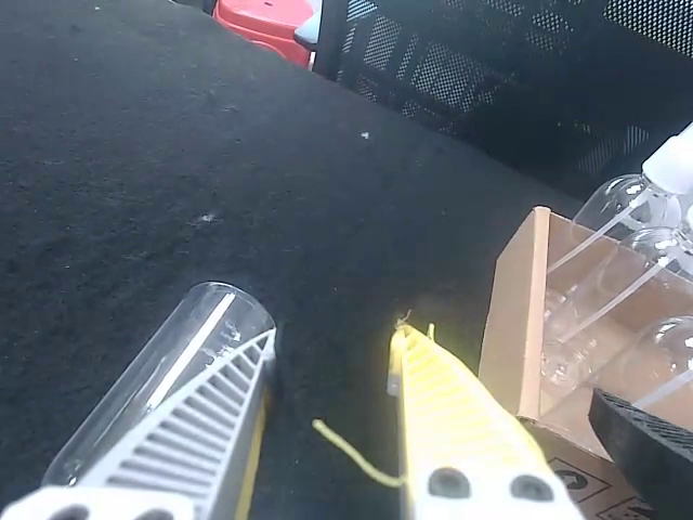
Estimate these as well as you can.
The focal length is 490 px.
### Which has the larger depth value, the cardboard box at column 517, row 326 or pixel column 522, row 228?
pixel column 522, row 228

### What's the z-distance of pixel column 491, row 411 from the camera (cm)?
9.6

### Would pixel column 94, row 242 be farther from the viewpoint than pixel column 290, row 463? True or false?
True.

